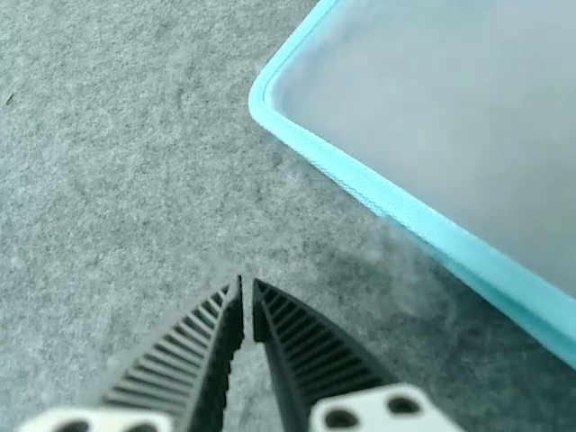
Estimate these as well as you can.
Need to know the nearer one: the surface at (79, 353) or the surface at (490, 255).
Of the surface at (79, 353) and the surface at (490, 255), the camera is closer to the surface at (490, 255).
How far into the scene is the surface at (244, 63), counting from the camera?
The surface at (244, 63) sits 209 mm from the camera.
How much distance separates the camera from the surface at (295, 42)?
The surface at (295, 42) is at a depth of 198 mm.
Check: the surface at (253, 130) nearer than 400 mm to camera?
yes
